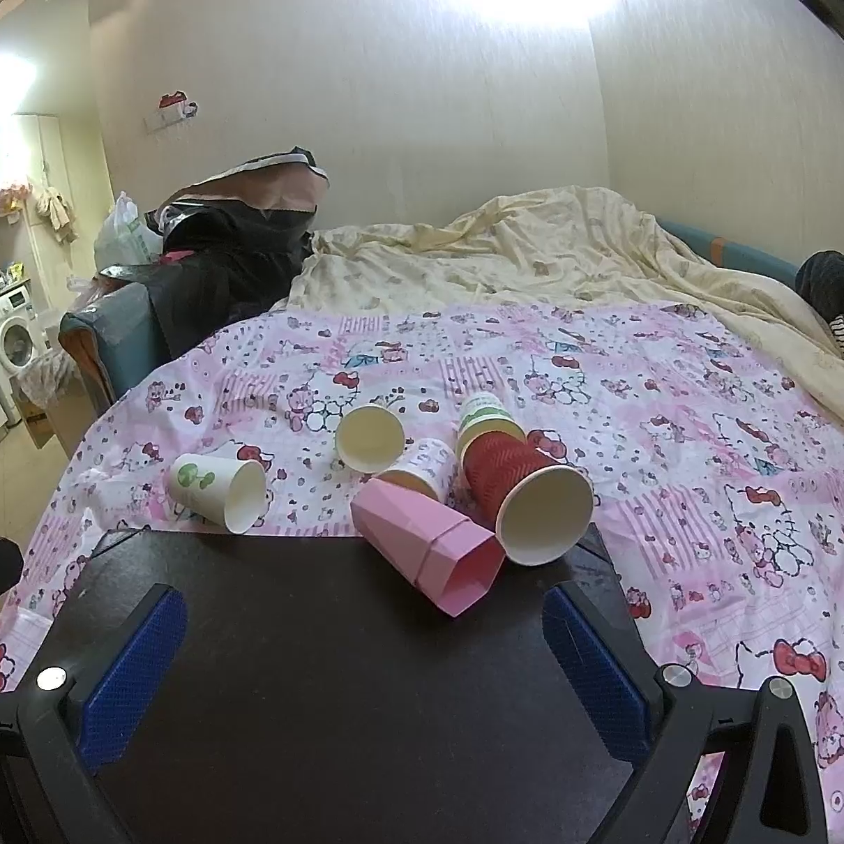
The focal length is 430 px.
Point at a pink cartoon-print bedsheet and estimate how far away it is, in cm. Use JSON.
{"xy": [695, 432], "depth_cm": 42.0}
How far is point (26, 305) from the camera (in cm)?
210.2
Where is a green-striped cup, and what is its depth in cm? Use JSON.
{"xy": [483, 416], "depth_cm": 41.6}
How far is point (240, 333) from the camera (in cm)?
70.6
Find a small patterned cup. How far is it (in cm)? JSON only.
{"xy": [418, 467], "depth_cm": 35.9}
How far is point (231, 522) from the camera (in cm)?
38.2
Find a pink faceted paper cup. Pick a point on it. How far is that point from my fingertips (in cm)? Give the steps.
Where the fingertips would meet: at (368, 582), depth ≈ 12.9 cm
Pink faceted paper cup: at (427, 551), depth ≈ 28.6 cm
Ahead = object depth − fingertip depth = 28.6 − 12.9 = 15.7 cm
Right of the fingertips ≈ 4.1 cm
Down from the fingertips ≈ 2.3 cm
Straight-line distance = √(ahead² + right² + down²) = √(15.7² + 4.1² + 2.3²) = 16.4 cm
